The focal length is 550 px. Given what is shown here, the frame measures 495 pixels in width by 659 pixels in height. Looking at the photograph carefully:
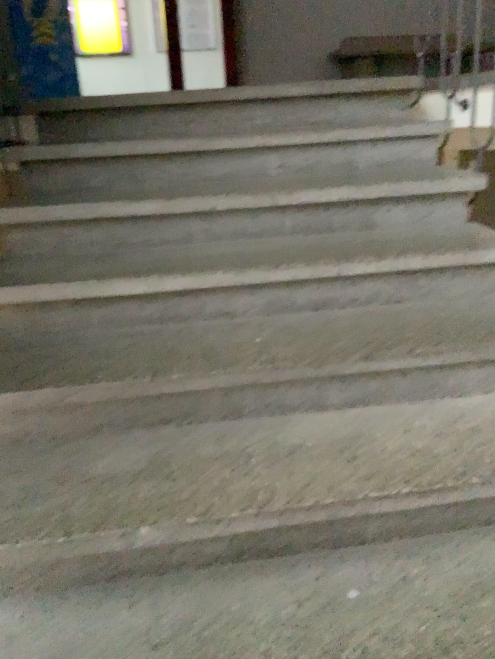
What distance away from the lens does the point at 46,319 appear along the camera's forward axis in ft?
5.33

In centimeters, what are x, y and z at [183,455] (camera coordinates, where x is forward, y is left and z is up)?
(128, 15, -31)

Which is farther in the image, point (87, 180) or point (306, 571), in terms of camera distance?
point (87, 180)

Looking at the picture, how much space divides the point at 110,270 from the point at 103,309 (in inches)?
6.4

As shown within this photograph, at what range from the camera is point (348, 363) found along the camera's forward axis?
4.49 feet

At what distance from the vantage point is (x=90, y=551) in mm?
1078

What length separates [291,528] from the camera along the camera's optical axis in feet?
3.76

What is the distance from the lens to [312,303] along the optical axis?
163cm

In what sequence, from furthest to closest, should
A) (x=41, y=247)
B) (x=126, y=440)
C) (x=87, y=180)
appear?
(x=87, y=180), (x=41, y=247), (x=126, y=440)

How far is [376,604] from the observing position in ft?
3.45

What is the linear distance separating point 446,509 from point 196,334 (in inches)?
30.0

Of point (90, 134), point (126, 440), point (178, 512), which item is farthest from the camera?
point (90, 134)

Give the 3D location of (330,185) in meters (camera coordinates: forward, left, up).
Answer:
(1.99, -0.30, 0.49)

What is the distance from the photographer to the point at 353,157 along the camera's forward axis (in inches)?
82.4

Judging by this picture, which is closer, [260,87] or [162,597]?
[162,597]

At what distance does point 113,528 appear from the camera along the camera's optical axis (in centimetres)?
107

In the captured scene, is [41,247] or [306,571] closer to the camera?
[306,571]

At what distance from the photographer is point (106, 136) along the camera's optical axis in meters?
2.18

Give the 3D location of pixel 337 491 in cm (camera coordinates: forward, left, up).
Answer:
(113, -19, -35)

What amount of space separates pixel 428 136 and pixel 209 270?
111cm

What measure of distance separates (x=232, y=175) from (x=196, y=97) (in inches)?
19.0

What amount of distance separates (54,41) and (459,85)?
2558 millimetres

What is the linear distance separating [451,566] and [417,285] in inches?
31.8
